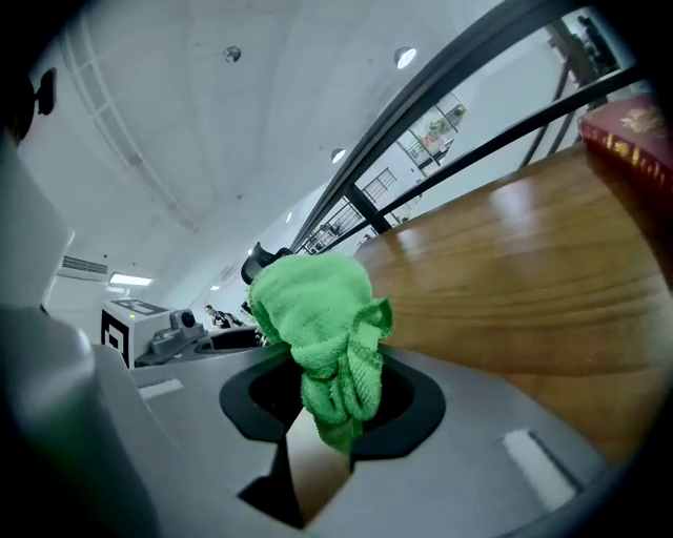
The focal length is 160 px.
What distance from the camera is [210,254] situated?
139.44 inches

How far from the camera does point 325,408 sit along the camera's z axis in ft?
0.248

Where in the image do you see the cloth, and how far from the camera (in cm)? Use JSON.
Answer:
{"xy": [317, 316], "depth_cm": 8.0}

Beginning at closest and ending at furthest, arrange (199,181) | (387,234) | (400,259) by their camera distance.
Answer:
1. (400,259)
2. (387,234)
3. (199,181)

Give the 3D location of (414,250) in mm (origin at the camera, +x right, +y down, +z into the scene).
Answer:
(158, -24, 306)

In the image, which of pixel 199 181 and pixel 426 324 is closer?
pixel 426 324

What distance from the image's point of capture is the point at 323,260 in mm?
98

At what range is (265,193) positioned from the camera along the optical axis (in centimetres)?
393.6

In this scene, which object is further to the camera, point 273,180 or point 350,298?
point 273,180

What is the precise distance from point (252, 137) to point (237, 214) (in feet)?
6.436

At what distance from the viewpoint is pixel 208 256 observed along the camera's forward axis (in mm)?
3514

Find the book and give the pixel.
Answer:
(640, 127)

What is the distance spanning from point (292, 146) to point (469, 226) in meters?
4.871

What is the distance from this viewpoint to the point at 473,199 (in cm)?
25.2

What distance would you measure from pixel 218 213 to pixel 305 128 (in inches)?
123.92

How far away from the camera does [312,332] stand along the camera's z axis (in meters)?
0.077

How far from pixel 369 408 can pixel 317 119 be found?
5.079 m

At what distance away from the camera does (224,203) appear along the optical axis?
10.960 ft

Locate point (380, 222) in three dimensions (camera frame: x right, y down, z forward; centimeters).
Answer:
(17.7, -16.8, 63.8)
